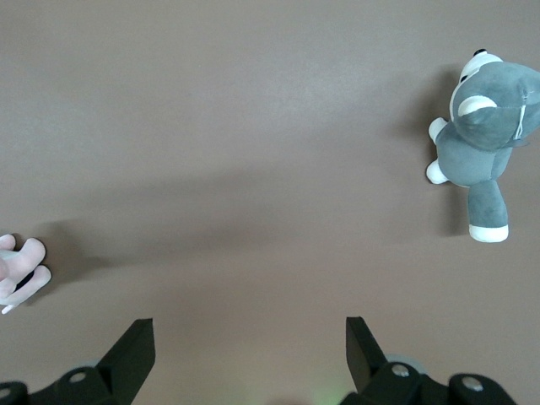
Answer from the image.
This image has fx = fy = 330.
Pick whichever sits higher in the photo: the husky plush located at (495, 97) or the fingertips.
the husky plush located at (495, 97)
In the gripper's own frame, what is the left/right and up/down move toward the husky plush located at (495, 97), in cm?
right 29.1 centimetres / up 16.3 centimetres
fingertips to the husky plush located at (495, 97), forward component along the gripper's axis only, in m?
0.256 metres
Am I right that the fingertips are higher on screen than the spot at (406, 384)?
yes
